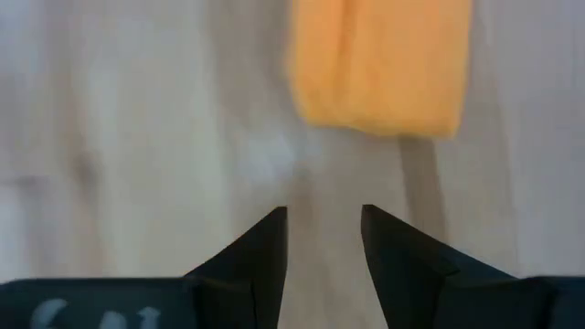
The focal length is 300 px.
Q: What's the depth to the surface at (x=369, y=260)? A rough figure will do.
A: 10 centimetres.
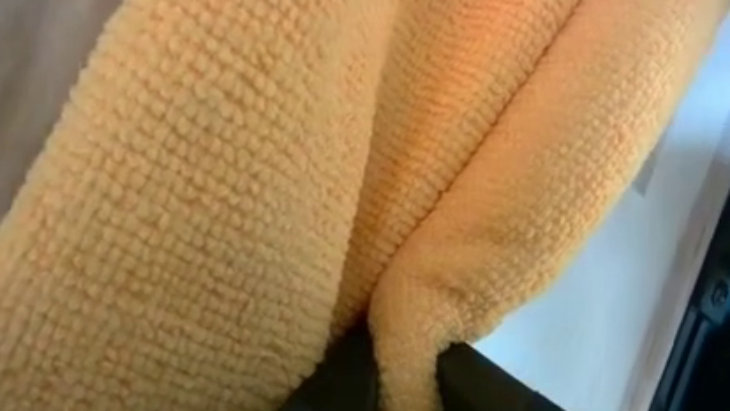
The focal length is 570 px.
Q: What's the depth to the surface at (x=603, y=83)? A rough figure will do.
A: 11 centimetres.
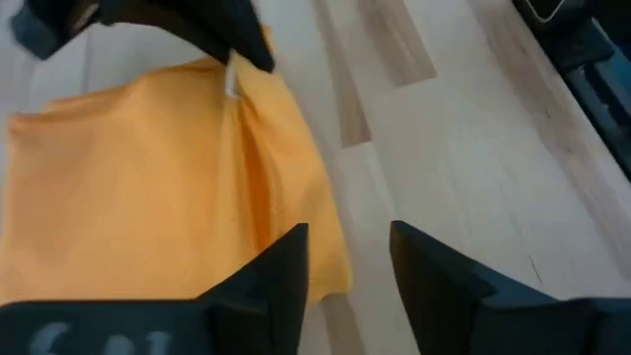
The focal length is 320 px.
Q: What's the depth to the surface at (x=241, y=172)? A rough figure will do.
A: 17 centimetres.
